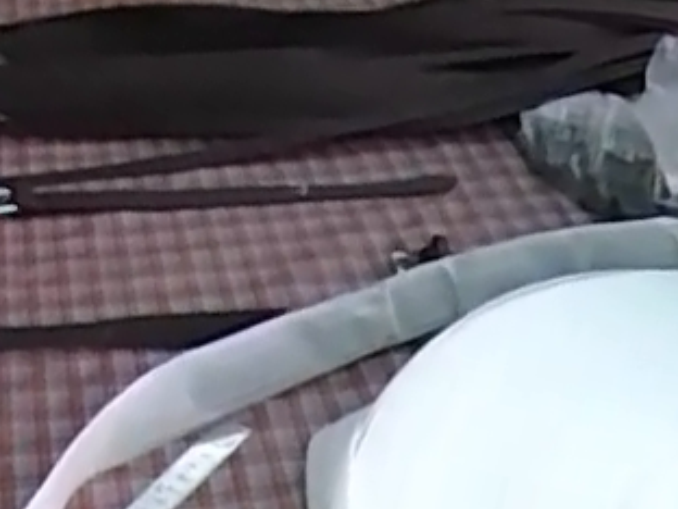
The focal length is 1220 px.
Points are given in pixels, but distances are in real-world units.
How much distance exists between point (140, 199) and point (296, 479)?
0.908ft

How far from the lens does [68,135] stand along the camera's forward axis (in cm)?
91.4

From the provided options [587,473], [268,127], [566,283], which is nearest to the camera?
[587,473]

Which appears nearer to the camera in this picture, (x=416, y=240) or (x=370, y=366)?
(x=370, y=366)

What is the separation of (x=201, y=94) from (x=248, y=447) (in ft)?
1.235

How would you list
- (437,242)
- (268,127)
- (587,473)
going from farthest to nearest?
(268,127), (437,242), (587,473)

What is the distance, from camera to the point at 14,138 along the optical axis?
34.40 inches

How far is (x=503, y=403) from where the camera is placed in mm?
639

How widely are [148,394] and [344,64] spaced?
1.243ft

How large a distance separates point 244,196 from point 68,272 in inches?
5.69

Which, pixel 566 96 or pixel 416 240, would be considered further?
pixel 566 96

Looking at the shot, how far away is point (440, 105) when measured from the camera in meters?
0.936

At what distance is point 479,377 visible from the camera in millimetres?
654

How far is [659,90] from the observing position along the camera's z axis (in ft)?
2.840

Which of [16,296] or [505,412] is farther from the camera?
[16,296]

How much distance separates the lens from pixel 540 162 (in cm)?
89.9

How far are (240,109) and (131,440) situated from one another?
349 mm

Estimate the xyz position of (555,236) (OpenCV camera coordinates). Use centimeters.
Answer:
(12.5, -1.1, 73.0)

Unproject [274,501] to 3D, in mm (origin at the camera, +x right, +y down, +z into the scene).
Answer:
(-33, 126, 629)

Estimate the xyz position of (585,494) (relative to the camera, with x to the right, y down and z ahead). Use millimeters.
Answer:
(113, 111, 590)

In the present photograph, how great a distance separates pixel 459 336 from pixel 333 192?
21.4 cm

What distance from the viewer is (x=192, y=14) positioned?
1.016 metres

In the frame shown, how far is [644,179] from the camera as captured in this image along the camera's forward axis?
86.4cm
